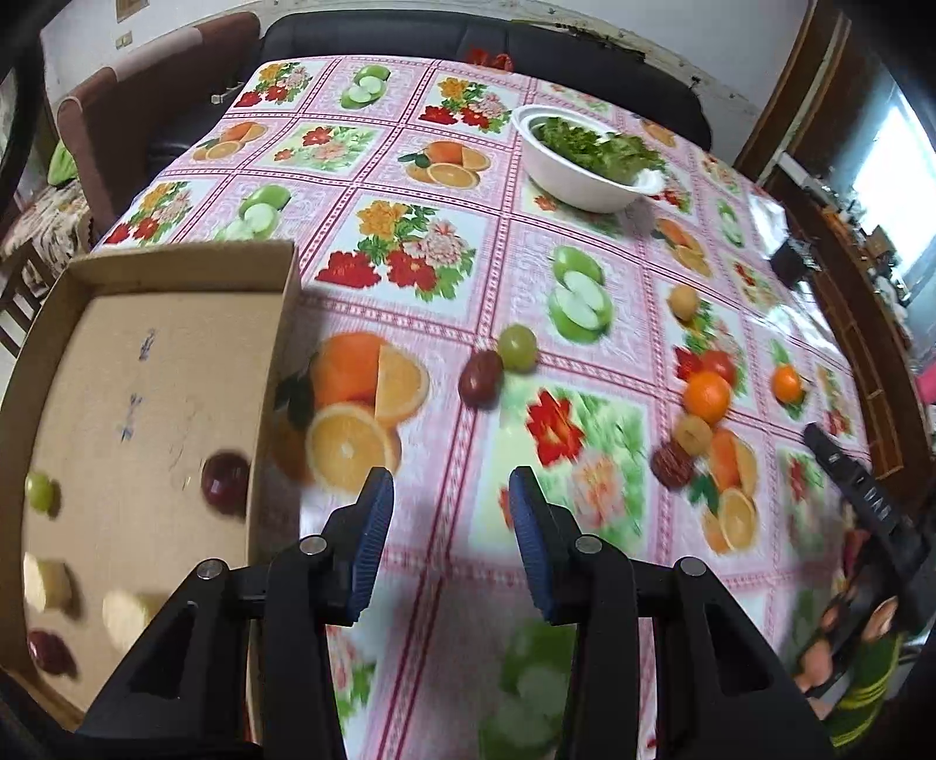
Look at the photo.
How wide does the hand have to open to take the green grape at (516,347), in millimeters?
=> About 23 millimeters.
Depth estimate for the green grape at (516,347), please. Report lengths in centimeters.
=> Maybe 18.5 centimeters.
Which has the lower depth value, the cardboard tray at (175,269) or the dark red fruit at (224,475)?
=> The dark red fruit is the nearer one.
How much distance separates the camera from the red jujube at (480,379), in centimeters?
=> Roughly 17.5 centimeters.
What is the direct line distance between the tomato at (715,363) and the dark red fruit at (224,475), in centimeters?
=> Best guess: 28.3 centimeters.
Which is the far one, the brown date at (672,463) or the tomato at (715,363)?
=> The tomato is deeper.
